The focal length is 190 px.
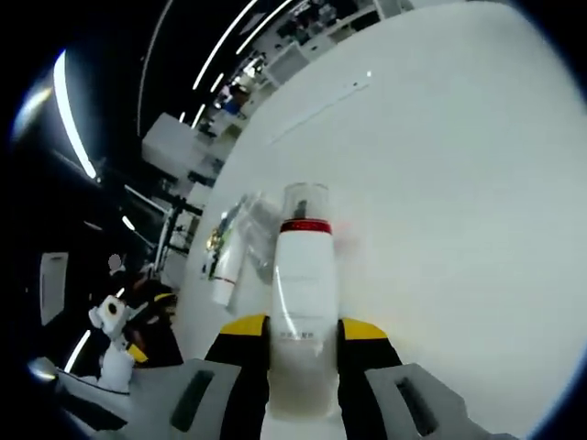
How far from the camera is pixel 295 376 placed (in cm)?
7.8

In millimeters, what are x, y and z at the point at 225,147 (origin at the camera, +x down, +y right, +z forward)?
(-1532, -1516, 3193)

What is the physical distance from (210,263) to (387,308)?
0.39 meters

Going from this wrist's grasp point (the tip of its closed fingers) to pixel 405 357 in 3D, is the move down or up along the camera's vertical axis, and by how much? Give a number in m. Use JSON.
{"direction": "down", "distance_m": 0.021}

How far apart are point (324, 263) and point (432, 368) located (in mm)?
93

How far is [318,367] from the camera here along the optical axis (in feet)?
0.26

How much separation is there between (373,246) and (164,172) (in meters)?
4.87

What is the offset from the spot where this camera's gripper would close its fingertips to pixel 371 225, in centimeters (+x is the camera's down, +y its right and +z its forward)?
(-5.7, 3.9, 1.4)

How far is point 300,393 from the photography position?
0.247 feet

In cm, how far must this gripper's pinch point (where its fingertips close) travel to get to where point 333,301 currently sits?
3.2

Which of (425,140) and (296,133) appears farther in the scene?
(296,133)

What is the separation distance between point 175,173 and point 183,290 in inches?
165.19

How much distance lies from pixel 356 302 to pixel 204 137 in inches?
163.13

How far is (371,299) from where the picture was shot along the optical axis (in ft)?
0.39

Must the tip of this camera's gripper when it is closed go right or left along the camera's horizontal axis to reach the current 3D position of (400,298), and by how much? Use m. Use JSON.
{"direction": "right", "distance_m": 0.047}

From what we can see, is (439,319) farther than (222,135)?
No

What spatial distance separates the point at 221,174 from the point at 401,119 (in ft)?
2.43

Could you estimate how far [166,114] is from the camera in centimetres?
307.8

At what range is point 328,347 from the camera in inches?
3.40

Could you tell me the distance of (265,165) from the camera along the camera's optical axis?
366 mm

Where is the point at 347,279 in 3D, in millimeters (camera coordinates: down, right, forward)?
(38, 31, 140)

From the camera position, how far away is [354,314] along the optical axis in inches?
4.85

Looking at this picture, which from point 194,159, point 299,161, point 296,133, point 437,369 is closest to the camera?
point 437,369

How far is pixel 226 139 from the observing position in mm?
3125

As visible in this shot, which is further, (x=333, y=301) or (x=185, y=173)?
(x=185, y=173)

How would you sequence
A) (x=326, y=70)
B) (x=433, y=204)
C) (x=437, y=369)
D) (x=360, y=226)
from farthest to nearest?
(x=326, y=70) → (x=360, y=226) → (x=433, y=204) → (x=437, y=369)

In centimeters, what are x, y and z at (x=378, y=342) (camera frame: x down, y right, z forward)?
(5.3, 3.4, 7.5)
